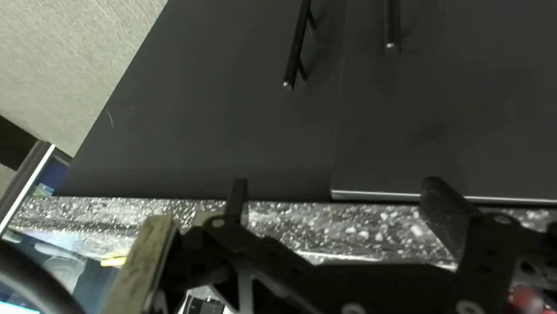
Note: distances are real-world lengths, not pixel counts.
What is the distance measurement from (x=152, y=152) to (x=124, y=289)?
0.267 meters

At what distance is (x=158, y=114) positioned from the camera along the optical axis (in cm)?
36.6

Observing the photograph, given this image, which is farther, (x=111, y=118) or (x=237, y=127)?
(x=111, y=118)

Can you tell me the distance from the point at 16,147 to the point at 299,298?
9.456 feet

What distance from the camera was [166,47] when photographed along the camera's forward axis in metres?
0.454

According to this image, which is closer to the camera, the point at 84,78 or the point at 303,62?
the point at 303,62

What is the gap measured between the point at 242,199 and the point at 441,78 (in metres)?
0.170

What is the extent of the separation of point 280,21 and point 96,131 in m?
0.262

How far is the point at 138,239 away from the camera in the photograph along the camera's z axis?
0.340 ft

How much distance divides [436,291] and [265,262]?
0.046m

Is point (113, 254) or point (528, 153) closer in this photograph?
point (528, 153)

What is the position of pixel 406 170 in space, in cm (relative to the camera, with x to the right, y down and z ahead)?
(7.7, 0.7, 19.4)

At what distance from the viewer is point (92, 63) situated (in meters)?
1.499

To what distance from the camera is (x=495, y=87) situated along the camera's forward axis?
0.661ft

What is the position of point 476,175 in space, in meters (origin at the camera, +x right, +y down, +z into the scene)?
(0.109, 0.009, 0.177)

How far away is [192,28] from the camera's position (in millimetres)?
459

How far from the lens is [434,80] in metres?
0.221

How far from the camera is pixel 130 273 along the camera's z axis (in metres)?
0.088

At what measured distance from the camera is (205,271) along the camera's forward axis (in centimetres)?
11.4

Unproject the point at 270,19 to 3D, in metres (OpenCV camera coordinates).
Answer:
(-0.012, -0.173, 0.399)

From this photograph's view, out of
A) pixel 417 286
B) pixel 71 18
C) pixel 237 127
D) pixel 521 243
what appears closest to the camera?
pixel 417 286

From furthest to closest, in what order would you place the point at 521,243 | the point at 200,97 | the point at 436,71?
the point at 200,97 > the point at 436,71 > the point at 521,243

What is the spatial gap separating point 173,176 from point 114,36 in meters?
1.294
